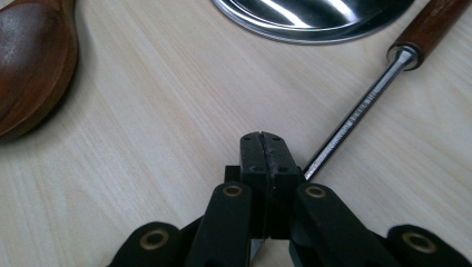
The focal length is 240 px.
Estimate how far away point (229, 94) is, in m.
0.13
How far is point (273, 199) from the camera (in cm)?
7.4
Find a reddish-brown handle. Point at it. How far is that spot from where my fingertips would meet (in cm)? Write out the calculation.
Where the fingertips would meet: at (254, 147), depth ≈ 11.2 cm
Reddish-brown handle: at (428, 28), depth ≈ 12.3 cm
Forward = object depth - fingertip depth = 12.3 - 11.2 = 1.1 cm
Right of the fingertips ≈ 9.0 cm
Down from the fingertips ≈ -6.0 cm
Total distance = sqrt(forward^2 + right^2 + down^2) = sqrt(1.1^2 + 9.0^2 + (-6.0)^2) = 10.9 cm
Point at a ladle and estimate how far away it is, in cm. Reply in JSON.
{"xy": [38, 36], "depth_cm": 14.1}
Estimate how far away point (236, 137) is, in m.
0.12
